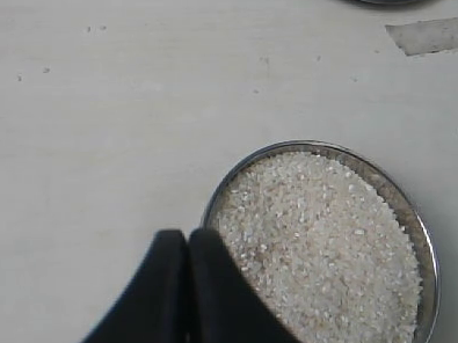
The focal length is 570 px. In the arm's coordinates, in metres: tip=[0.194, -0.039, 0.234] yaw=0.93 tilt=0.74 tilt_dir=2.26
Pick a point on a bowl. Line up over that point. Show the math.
Bowl: pixel (386, 188)
Where the gripper would land: (93, 312)
Gap right in the image ≈ 0.171 m
Gap up in the image ≈ 0.073 m
Image right, in the arm's axes = (cos(yaw), sin(yaw)) = (cos(0.93), sin(0.93)) = (0.598, 0.802)
Image up, in the arm's axes = (-sin(yaw), cos(yaw)) = (-0.802, 0.598)
Move = gap right × image right + gap up × image up = 0.171 × (0.598, 0.802) + 0.073 × (-0.802, 0.598) = (0.044, 0.181) m
Target = tip + move = (0.194, -0.039) + (0.044, 0.181) = (0.238, 0.142) m
Distance to move = √(0.044² + 0.181²) = 0.186 m
Already lined up (within 0.02 m)? 0.186 ≥ 0.02, so no
